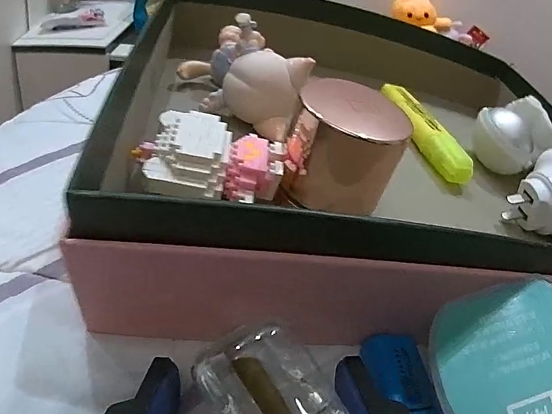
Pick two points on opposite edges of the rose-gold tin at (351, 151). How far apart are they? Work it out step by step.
Actual size ≈ 4.2 cm
Opposite edges: (289, 132), (397, 165)
Size in pixels = √((397 - 289)² + (165 - 132)²) = 113 px
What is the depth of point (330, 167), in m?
0.14
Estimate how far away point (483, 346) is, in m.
0.11
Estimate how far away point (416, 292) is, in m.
0.12
